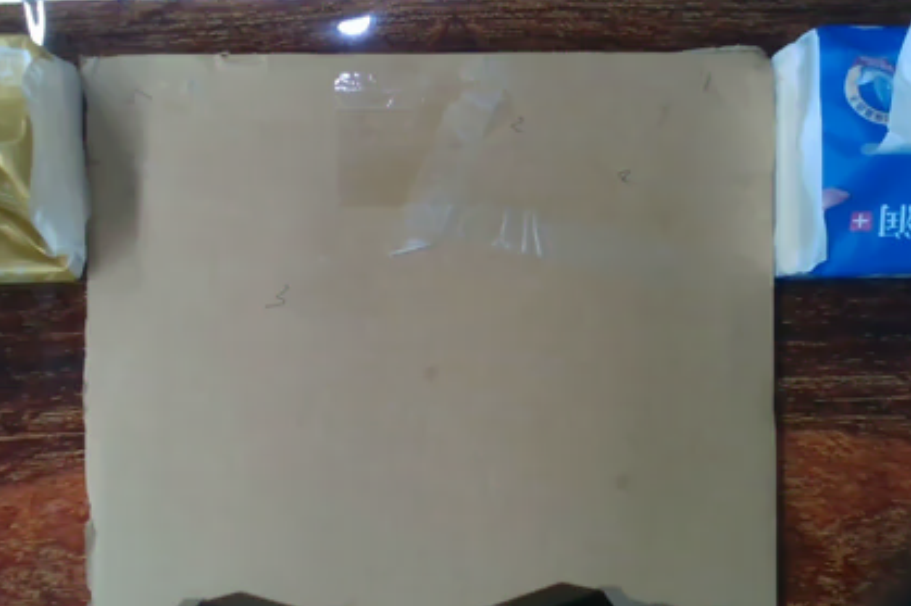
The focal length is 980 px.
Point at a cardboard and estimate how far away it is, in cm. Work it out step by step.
Pixel: (435, 428)
Edges: (88, 343), (770, 343)
Size in the image = 770 - 88 = 682 px
Real size: about 28.7 cm
Depth = focal length * real size / size in the image = 980 * 28.7 / 682 = 41.2 cm
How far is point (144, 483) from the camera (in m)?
0.410
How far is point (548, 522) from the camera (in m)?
0.411
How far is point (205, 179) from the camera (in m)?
0.410
